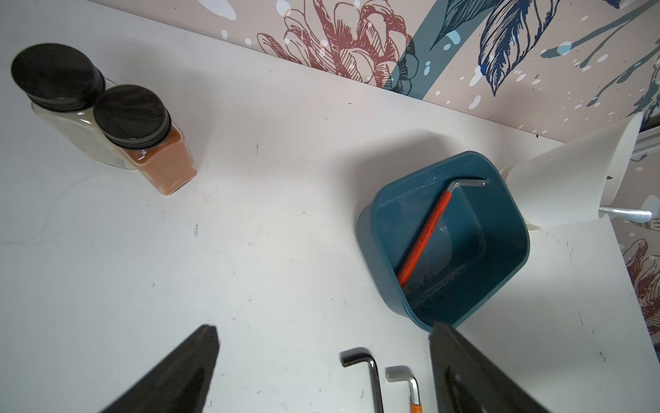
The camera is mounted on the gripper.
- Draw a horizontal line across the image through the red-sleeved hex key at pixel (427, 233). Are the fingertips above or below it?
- Below.
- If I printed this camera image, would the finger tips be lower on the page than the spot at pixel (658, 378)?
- No.
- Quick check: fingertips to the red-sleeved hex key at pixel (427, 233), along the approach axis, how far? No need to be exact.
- 0.22 m forward.
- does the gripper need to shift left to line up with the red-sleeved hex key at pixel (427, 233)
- no
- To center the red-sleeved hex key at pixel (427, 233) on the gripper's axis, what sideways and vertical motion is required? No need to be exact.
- 0.15 m right; 0.10 m down.
